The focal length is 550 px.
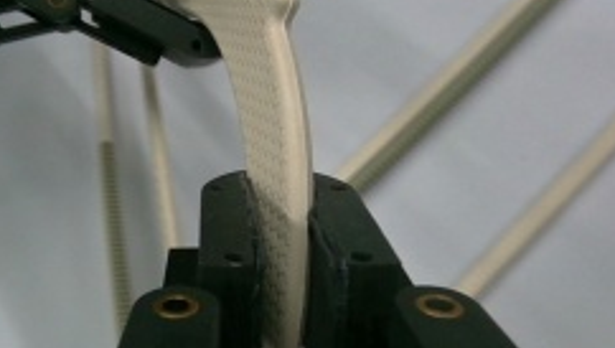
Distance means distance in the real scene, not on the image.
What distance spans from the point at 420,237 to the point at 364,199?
0.023m

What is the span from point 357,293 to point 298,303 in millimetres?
16

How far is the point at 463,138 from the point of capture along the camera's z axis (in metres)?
0.200

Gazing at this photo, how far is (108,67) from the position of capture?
26.0cm

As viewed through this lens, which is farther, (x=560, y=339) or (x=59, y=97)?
(x=59, y=97)

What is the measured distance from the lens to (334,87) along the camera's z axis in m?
0.223

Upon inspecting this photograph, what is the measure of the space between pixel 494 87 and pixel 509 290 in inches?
2.96

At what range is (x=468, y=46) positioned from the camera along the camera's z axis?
0.716ft

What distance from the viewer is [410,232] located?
0.607 feet

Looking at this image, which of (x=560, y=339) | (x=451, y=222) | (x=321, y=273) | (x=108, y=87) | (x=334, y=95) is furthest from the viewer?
(x=108, y=87)

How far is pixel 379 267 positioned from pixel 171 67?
7.85 inches

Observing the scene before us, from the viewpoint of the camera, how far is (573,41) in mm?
211

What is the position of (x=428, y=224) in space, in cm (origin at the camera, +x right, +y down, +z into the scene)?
(3.8, 1.6, 18.5)

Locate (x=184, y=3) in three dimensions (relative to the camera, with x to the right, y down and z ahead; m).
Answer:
(-0.033, -0.046, 0.146)

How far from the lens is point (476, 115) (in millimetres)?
203

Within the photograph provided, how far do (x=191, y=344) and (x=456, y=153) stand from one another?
0.154 m

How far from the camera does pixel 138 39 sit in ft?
0.467

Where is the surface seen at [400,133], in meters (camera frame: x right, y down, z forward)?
(0.032, -0.014, 0.201)

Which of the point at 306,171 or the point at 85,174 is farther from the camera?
the point at 85,174

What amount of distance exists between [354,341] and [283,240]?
0.020 m

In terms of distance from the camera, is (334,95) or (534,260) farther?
(334,95)

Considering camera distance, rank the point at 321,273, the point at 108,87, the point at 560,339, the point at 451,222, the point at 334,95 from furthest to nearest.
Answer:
1. the point at 108,87
2. the point at 334,95
3. the point at 451,222
4. the point at 560,339
5. the point at 321,273

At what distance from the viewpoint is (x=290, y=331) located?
0.288ft
